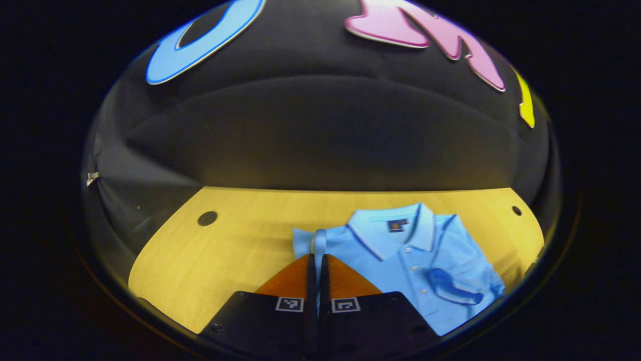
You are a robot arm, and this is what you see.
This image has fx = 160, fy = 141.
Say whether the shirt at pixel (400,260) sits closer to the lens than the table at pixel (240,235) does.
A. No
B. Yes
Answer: B
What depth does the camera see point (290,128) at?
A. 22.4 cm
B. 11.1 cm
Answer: A
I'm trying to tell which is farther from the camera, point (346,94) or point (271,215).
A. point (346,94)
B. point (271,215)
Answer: B
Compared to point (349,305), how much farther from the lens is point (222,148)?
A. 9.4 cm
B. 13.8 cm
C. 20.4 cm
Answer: C
